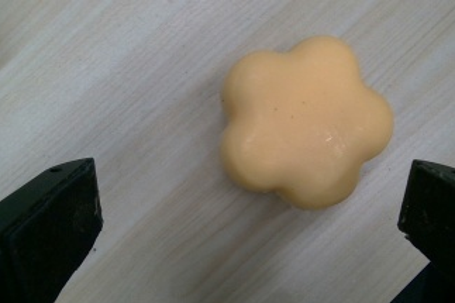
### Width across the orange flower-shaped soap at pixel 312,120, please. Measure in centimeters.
Close to 5.9 cm.

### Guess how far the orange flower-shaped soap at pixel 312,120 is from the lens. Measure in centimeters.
I'd say 10.4 cm.

